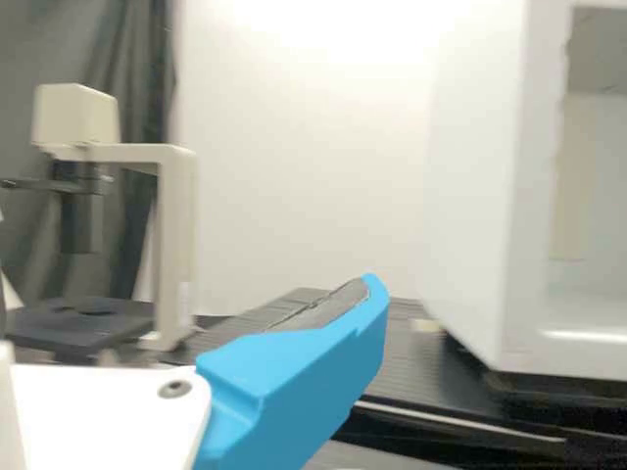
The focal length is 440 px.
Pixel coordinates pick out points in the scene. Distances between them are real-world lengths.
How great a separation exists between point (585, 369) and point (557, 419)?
0.050m

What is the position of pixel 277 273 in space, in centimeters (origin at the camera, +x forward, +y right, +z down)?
(131.6, -10.7, 11.7)

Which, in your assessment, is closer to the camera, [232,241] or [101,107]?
[101,107]

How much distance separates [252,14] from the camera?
1310mm

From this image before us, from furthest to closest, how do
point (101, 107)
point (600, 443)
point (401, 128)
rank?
point (401, 128)
point (101, 107)
point (600, 443)

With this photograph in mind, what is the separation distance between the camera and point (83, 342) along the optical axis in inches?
18.12

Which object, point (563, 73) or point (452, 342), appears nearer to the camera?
point (563, 73)

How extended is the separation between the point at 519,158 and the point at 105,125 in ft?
1.508

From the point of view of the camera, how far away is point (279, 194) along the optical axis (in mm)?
1306

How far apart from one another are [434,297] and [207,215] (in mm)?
938

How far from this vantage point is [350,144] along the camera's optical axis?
48.69 inches

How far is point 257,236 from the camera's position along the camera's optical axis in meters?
1.333

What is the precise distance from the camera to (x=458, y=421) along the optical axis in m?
0.392

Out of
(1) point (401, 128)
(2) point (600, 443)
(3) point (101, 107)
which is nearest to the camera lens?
(2) point (600, 443)

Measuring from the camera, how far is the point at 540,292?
0.372m

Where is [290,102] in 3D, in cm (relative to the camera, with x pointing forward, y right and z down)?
(128.2, -6.6, -38.3)

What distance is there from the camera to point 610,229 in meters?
0.653

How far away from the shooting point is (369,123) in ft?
4.000

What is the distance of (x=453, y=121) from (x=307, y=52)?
81.0 cm

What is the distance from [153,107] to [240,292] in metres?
0.638

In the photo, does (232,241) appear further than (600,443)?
Yes

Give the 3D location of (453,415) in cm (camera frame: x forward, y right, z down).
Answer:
(39.5, 12.4, 16.1)

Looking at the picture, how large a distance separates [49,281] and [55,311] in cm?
81.8
